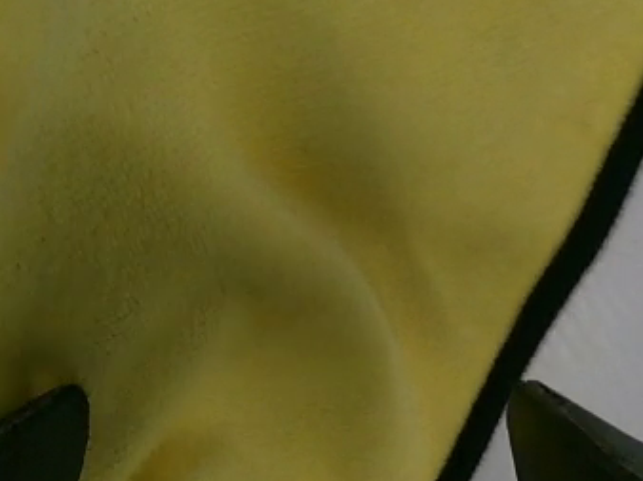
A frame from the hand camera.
How far must the end effector move forward until its tips are level with the yellow cloth near (227, 141)? Round it. Write numbers in words. Three centimetres
gripper to the yellow cloth near (227, 141): go left or go right? Left
